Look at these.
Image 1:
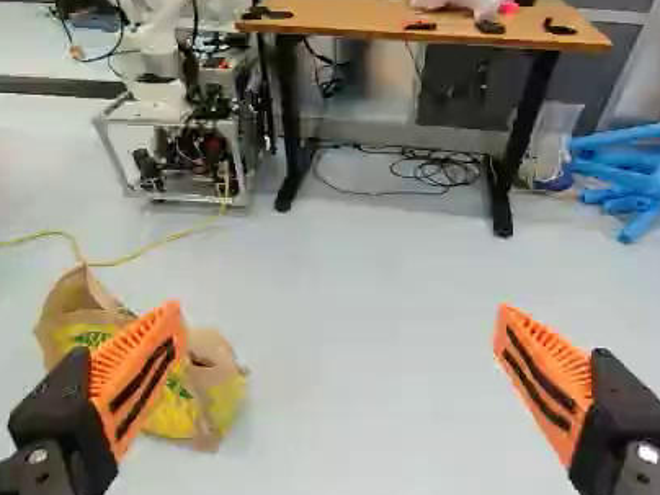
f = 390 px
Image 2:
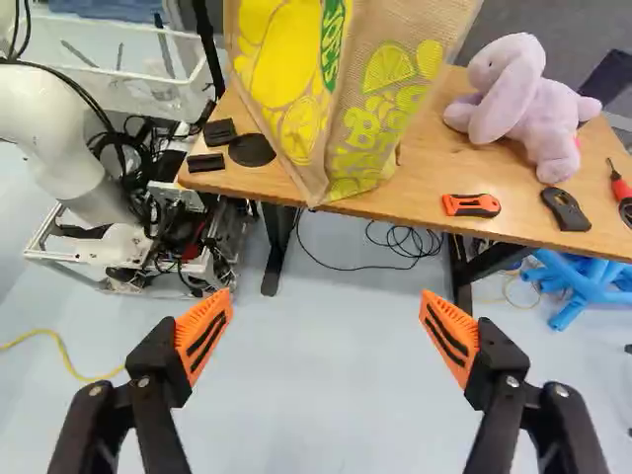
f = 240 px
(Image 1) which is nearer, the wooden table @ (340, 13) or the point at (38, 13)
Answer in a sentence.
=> Between the point at (38, 13) and the wooden table @ (340, 13), the nearer to the camera turns out to be the wooden table @ (340, 13).
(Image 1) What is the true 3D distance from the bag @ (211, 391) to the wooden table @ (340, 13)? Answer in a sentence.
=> From the bag @ (211, 391) to the wooden table @ (340, 13) it is 1.131 metres.
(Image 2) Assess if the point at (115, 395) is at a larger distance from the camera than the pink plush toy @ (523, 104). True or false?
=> false
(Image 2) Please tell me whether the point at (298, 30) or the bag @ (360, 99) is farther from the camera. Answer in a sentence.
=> Comparing the bag @ (360, 99) and the point at (298, 30), the more distant object is the point at (298, 30).
